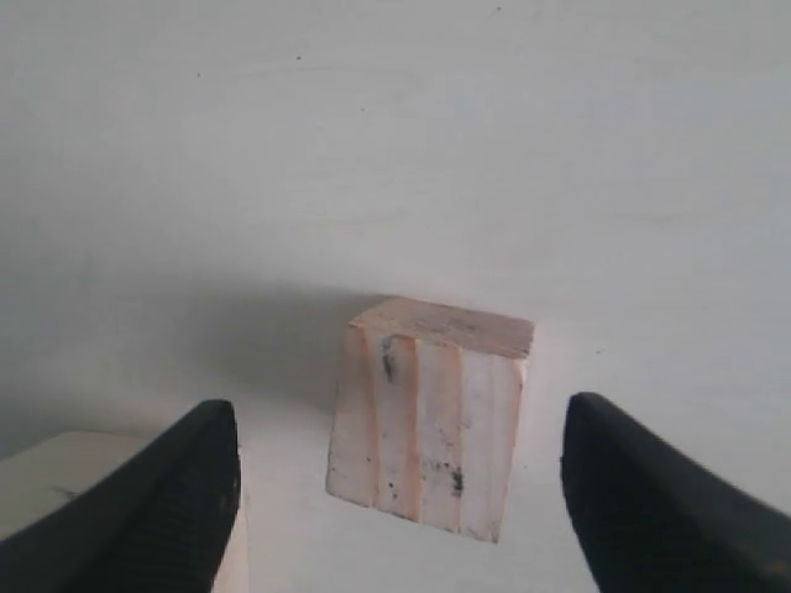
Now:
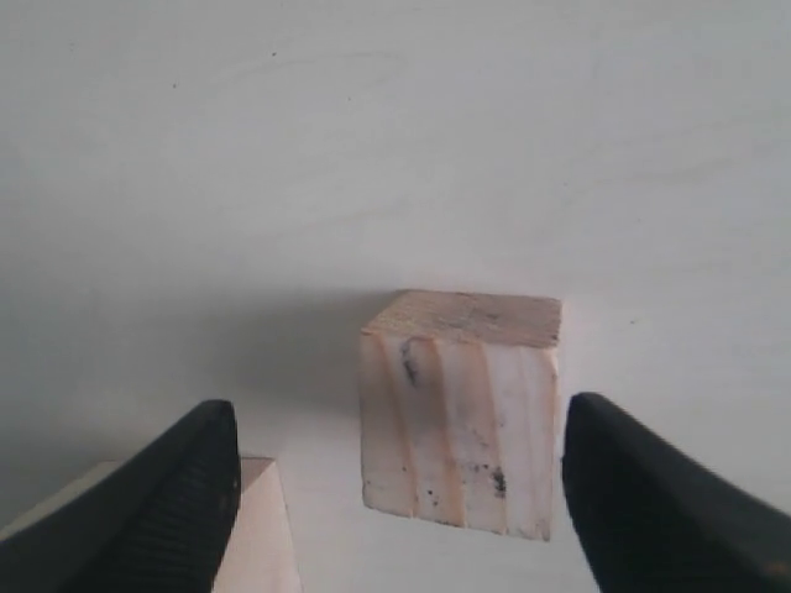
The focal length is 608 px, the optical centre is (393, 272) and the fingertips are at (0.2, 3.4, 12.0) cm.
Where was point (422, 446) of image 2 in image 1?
[389, 439]
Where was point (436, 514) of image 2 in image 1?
[394, 507]
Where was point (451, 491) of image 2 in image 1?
[411, 485]
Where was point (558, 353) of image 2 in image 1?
[527, 365]
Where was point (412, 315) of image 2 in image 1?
[395, 316]
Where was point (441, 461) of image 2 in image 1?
[406, 456]
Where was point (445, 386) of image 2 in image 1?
[419, 384]
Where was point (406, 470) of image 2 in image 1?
[370, 461]
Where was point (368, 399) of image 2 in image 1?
[344, 389]
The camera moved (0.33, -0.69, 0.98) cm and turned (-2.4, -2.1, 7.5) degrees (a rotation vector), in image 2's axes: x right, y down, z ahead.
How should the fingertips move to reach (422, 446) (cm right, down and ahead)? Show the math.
Match in image 1: (389, 439)
Lens distortion: small
With the camera's turn undone = (389, 439) rotated by (2.4, 2.1, -7.5) degrees = (431, 410)
Shift in y = 410 - 446 = -36 px
Pixels from centre = 410 - 272 = 138 px
Depth = (focal length * move down - pixels from centre * move ahead) / shift = (608 * (-0.69) - 138 * 0.98) / (-36) = (-419.52 - 135.24) / (-36) = -554.76 / (-36) = 15.4 cm
Right of the camera = (x - centre x) * depth / focal length = (422 - 393) * 15.4 / 608 = 0.7 cm
Down from the camera = (y - centre y) * depth / focal length = (446 - 272) * 15.4 / 608 = 4.4 cm
Offset = (right, down, depth) - fingertips = (0.7, 4.4, 15.4) - (0.2, 3.4, 12.0) = (0.5, 1.0, 3.4) cm
Would closing now pinch that exact spot? no
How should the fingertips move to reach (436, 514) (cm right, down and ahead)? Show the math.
Match in image 1: (394, 507)
Lens distortion: small
With the camera's turn undone = (394, 507) rotated by (2.4, 2.1, -7.5) degrees = (445, 475)
Shift in y = 475 - 514 = -39 px
Pixels from centre = 475 - 272 = 203 px
Depth = (focal length * move down - pixels from centre * move ahead) / shift = (608 * (-0.69) - 203 * 0.98) / (-39) = (-419.52 - 198.94) / (-39) = -618.46 / (-39) = 15.9 cm
Right of the camera = (x - centre x) * depth / focal length = (436 - 393) * 15.9 / 608 = 1.1 cm
Down from the camera = (y - centre y) * depth / focal length = (514 - 272) * 15.9 / 608 = 6.3 cm
Offset = (right, down, depth) - fingertips = (1.1, 6.3, 15.9) - (0.2, 3.4, 12.0) = (0.9, 2.9, 3.9) cm
Would closing now pinch that exact spot? no
